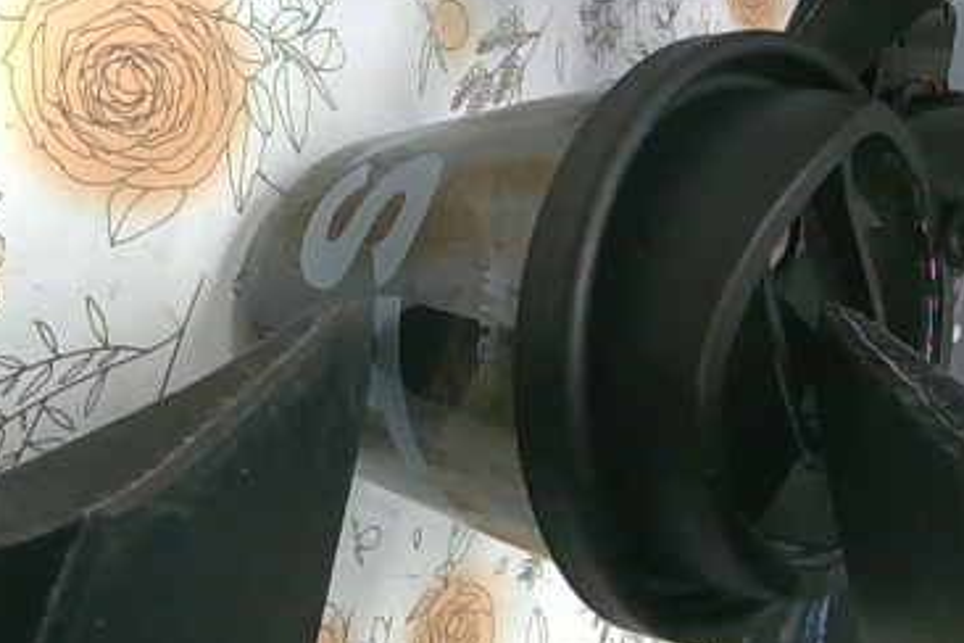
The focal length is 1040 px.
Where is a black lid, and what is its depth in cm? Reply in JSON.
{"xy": [678, 275], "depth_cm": 12.2}
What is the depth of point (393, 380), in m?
0.149
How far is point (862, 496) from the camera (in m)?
0.118
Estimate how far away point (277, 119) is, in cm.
19.9
